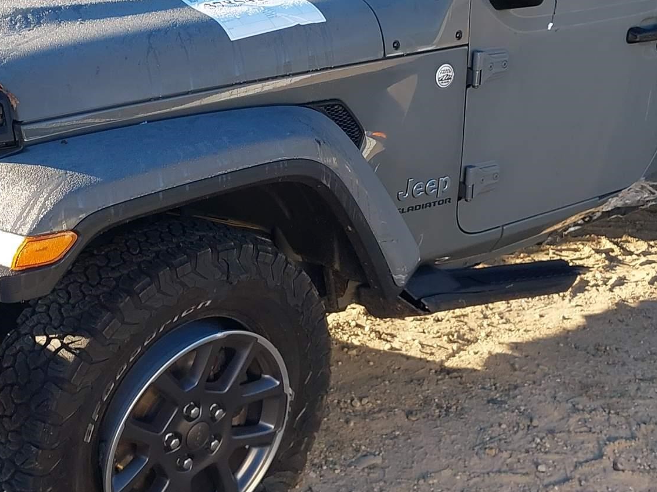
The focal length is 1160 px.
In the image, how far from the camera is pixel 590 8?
3608mm

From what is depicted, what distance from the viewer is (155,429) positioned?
2.91 metres

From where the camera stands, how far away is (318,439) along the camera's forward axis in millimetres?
3749

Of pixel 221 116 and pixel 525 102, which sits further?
pixel 525 102

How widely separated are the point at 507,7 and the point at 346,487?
150 centimetres

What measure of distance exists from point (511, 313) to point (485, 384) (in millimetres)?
621

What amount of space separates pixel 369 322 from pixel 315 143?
1.70 metres

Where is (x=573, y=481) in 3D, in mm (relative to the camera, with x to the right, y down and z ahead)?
(743, 706, 3602)

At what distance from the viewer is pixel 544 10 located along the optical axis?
348 cm

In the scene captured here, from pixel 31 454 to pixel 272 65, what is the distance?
111cm

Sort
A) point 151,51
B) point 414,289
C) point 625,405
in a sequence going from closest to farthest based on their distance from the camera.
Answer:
point 151,51, point 414,289, point 625,405

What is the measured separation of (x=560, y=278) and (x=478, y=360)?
0.81m

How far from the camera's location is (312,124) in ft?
9.72

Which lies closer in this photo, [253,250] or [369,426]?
[253,250]

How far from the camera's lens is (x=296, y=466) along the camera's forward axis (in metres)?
3.30

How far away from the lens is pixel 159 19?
2917 mm

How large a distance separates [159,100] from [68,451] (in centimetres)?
85

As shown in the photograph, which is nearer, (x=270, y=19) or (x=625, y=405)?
(x=270, y=19)

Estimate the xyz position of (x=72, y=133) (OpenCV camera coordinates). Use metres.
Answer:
(-0.60, -0.26, 2.69)

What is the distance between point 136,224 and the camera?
2.89m

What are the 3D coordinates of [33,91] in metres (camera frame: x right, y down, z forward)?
(-0.68, -0.36, 2.63)

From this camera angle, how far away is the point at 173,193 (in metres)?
2.69

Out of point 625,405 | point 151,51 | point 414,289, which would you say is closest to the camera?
point 151,51
